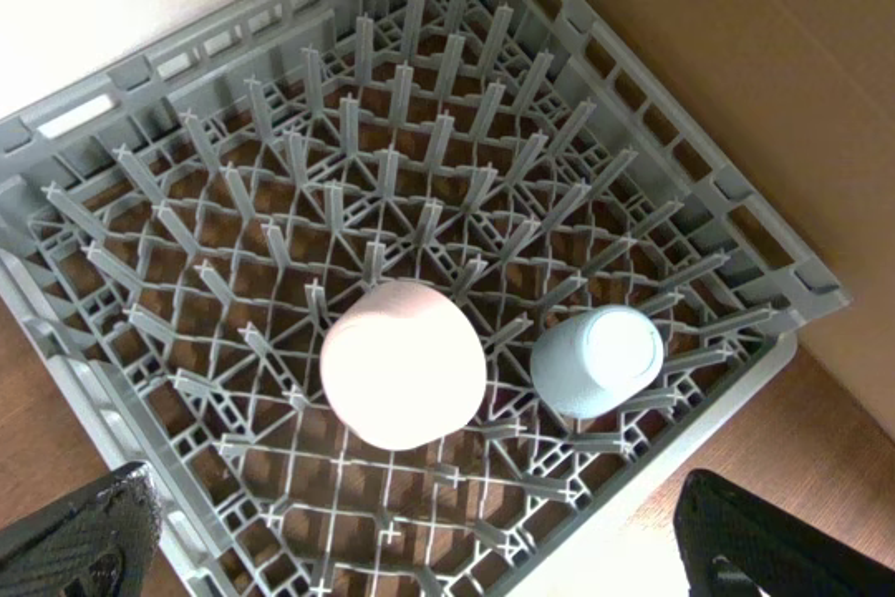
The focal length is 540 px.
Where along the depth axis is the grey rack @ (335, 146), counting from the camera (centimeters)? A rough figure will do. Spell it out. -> Forty-nine centimetres.
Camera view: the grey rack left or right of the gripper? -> Left.
